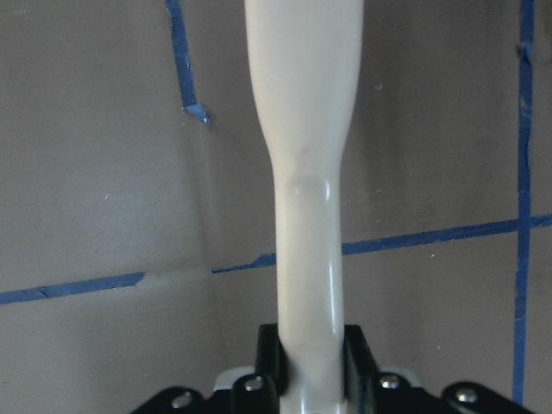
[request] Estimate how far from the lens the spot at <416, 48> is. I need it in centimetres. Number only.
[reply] 29
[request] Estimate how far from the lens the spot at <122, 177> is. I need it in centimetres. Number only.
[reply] 30
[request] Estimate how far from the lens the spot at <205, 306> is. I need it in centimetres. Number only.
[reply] 33
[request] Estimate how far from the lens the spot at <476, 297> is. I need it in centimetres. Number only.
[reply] 35
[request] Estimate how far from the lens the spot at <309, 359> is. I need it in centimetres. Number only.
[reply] 14
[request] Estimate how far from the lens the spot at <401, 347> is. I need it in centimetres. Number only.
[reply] 36
